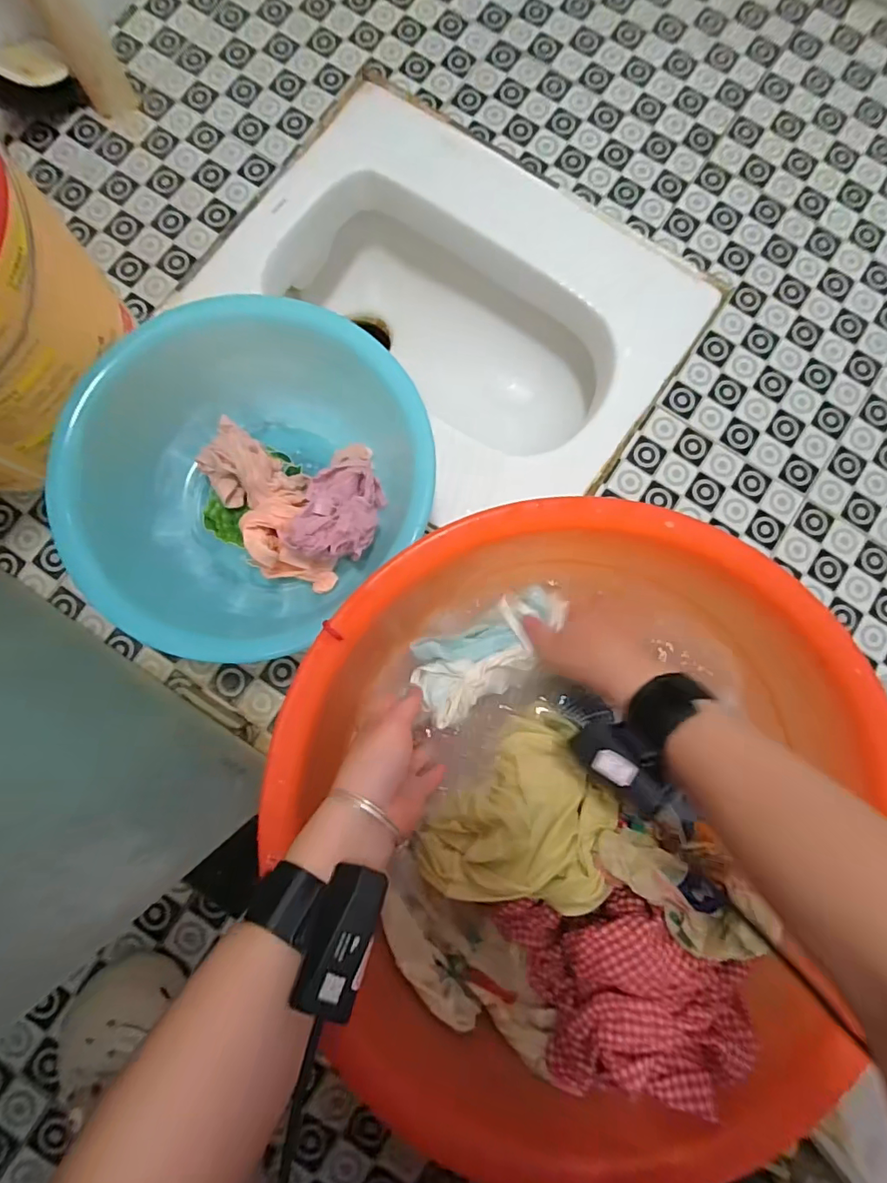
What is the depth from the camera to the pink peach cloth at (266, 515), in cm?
48.7
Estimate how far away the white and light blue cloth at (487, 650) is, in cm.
47.8
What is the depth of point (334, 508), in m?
0.451
